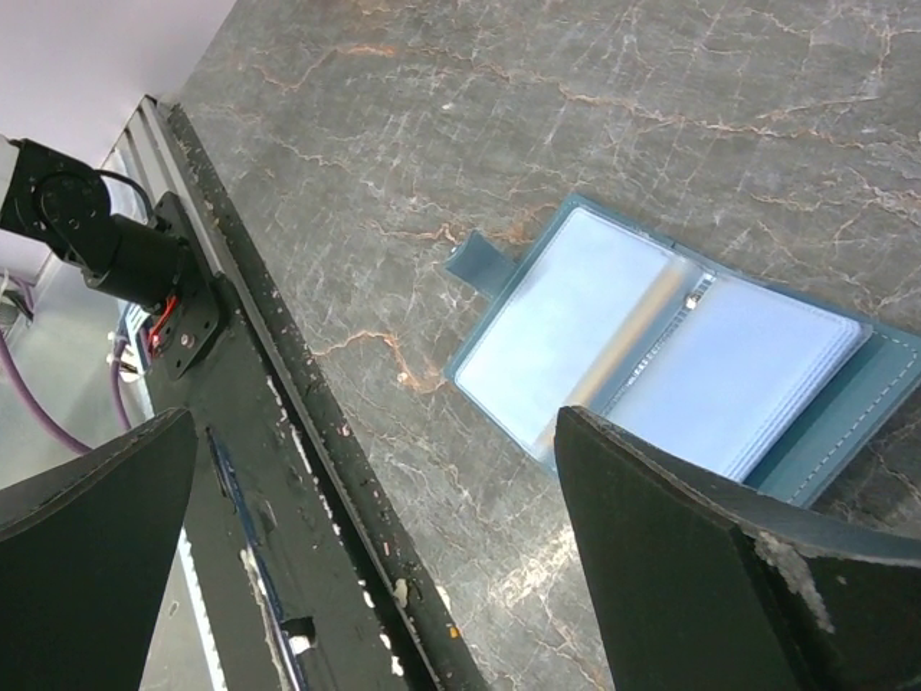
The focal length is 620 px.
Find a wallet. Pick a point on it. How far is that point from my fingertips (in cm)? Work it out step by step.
Where the fingertips would meet: pixel (374, 419), depth ~ 14.9 cm
Wallet: pixel (753, 377), depth ~ 18.9 cm
Forward = object depth - fingertip depth = 18.9 - 14.9 = 4.0 cm
Right of the fingertips ~ 11.6 cm
Down from the fingertips ~ -0.8 cm
Straight-line distance = sqrt(forward**2 + right**2 + down**2) = sqrt(4.0**2 + 11.6**2 + (-0.8)**2) = 12.3 cm
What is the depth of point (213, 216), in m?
0.52
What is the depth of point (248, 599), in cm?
35.2
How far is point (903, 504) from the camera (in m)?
0.18
